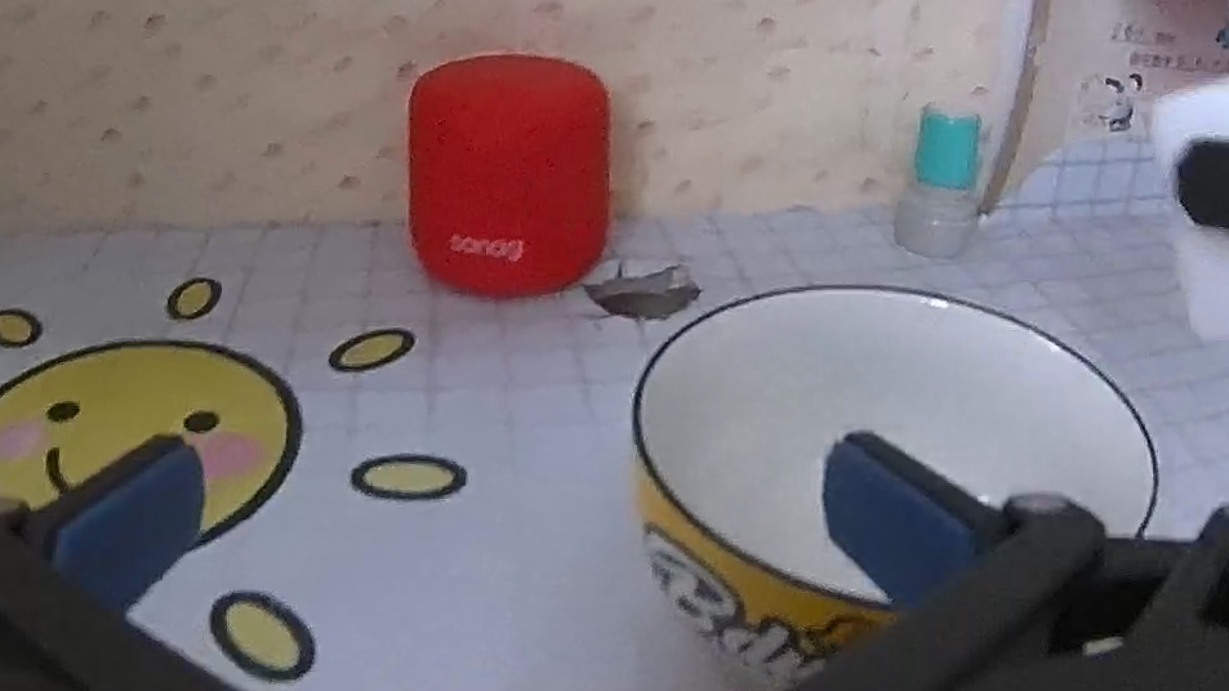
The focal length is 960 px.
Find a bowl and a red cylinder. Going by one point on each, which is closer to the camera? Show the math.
Bowl: at (747, 399), depth ~ 21.9 cm
Red cylinder: at (503, 130), depth ~ 33.3 cm
Comparison: 21.9 < 33.3
Closer to the camera: bowl
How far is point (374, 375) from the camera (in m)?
0.312
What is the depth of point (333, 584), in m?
0.226
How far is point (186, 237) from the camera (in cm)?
40.6
